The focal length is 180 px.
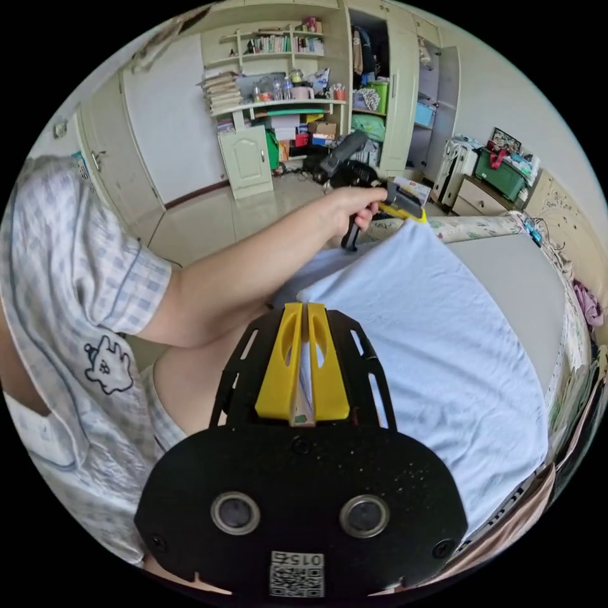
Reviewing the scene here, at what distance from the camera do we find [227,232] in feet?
4.257

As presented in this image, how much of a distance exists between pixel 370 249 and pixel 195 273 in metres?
0.246

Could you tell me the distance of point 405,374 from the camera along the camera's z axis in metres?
0.154

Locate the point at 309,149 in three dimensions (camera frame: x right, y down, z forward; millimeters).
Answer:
(72, -1900, 1650)

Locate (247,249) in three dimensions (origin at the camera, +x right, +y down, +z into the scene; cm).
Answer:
(-5.7, -5.9, 17.3)

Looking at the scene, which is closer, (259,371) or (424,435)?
(259,371)

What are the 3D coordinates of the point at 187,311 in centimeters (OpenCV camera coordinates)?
(-11.7, 0.4, 15.8)

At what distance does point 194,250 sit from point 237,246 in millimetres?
1349

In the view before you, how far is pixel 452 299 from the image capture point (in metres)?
0.213

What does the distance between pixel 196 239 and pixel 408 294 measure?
160.4cm

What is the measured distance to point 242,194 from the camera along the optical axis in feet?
5.327

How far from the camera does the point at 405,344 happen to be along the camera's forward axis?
0.172m

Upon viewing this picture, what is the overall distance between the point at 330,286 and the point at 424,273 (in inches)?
6.27

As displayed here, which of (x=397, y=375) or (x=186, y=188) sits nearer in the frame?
(x=397, y=375)

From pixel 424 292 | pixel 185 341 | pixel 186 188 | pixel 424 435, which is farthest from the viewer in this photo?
pixel 186 188

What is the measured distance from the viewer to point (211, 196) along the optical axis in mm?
1774

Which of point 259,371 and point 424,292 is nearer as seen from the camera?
point 259,371

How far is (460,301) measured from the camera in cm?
21.1

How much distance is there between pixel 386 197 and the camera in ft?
0.712

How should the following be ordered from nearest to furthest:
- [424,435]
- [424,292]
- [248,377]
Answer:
[248,377] → [424,435] → [424,292]

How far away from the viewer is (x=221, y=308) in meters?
0.173

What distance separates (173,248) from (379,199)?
1.654 m

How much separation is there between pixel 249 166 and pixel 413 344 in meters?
1.979
